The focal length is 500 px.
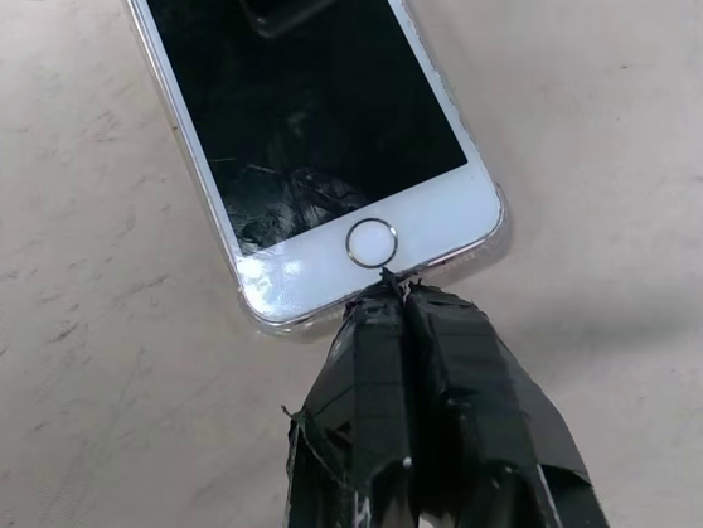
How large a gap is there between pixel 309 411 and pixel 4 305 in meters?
0.09

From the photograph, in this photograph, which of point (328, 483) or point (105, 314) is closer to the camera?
point (328, 483)

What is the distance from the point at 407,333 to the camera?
0.08 metres

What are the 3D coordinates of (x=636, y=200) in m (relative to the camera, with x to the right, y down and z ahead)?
(0.065, -0.014, 0.113)

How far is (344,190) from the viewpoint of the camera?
0.11 meters

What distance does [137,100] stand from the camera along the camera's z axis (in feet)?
0.39

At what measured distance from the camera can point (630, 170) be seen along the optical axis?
114 millimetres

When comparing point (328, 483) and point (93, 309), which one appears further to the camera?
point (93, 309)

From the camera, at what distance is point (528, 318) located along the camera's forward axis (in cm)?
10.9

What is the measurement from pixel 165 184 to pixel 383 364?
0.07 metres

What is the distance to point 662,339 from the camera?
10.8 centimetres

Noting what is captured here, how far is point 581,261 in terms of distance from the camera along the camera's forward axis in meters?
0.11

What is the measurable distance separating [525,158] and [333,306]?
0.184 feet

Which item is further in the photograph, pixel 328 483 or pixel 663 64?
pixel 663 64

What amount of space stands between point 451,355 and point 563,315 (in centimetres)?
5.2

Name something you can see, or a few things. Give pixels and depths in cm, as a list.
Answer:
- round home button (371,240): 10.5 cm

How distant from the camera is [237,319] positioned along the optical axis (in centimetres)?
11.1

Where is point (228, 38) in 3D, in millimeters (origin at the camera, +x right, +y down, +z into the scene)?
(-28, -51, 113)
